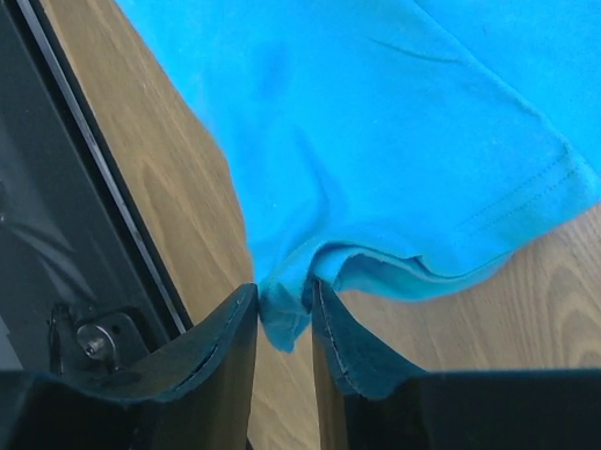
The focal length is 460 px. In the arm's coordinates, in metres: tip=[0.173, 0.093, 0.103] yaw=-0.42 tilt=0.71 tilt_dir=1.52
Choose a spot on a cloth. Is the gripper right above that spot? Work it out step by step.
Cloth: at (414, 111)
Spot straight below the gripper: (291, 285)
Gap right in the picture: about 0.034 m
Gap up in the picture: about 0.059 m
Picture right, in the arm's axes = (cos(yaw), sin(yaw)) = (cos(-0.42), sin(-0.42)) = (0.913, -0.408)
Picture up, in the arm's axes = (-sin(yaw), cos(yaw)) = (0.408, 0.913)
Move = gap right * picture right + gap up * picture up = 0.034 * (0.913, -0.408) + 0.059 * (0.408, 0.913) = (0.055, 0.040) m
Target = tip + move = (0.173, 0.093) + (0.055, 0.040) = (0.228, 0.133) m
Length of the move = sqrt(0.055^2 + 0.040^2) = 0.068 m
Lined up (within 0.02 m)? 0.068 >= 0.02, so no
